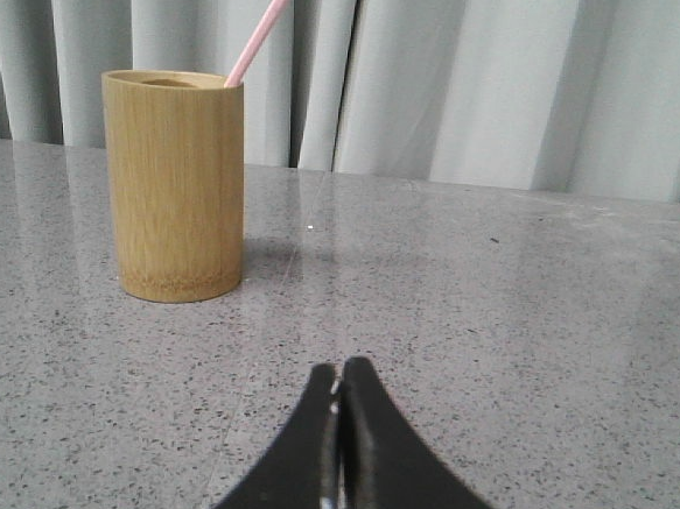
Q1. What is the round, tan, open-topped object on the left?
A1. A bamboo cup

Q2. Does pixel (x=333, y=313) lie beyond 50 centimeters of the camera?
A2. No.

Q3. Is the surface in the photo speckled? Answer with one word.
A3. Yes

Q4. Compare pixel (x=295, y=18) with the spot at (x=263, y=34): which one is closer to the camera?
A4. The spot at (x=263, y=34) sits closer.

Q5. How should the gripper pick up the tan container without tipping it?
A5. Grip its sides and keep it upright

